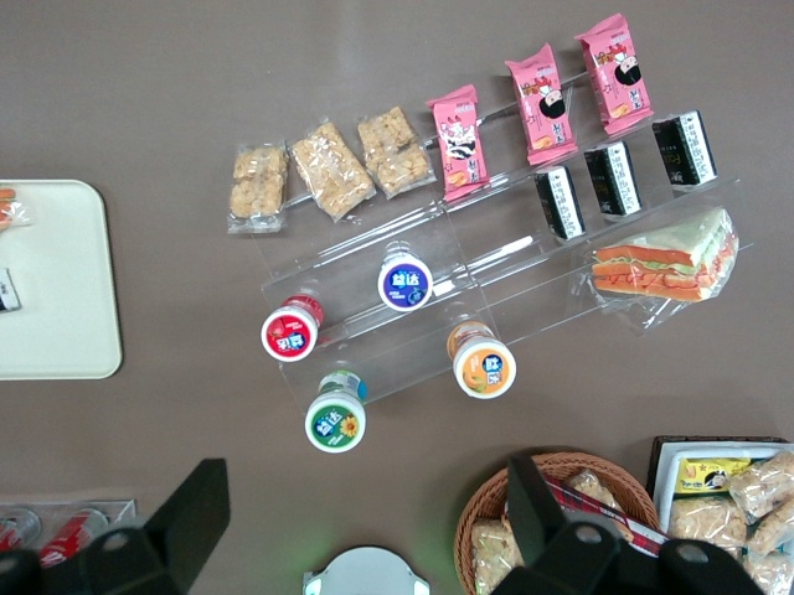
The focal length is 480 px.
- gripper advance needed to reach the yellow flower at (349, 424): 271 mm.
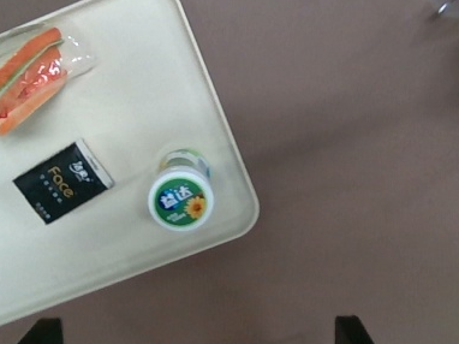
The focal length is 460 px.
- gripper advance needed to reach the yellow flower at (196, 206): 234 mm.
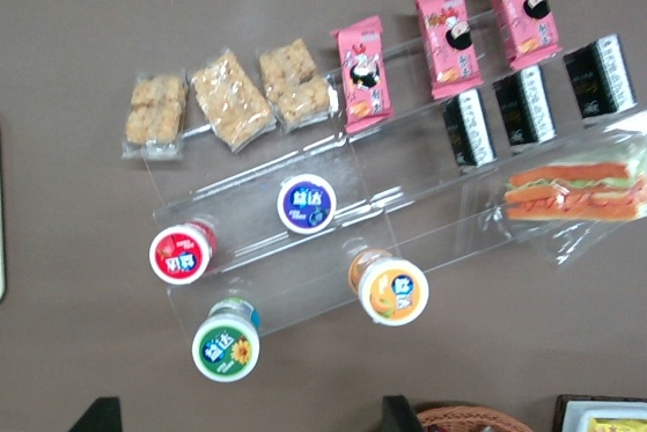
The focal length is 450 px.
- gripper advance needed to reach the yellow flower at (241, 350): 204 mm.
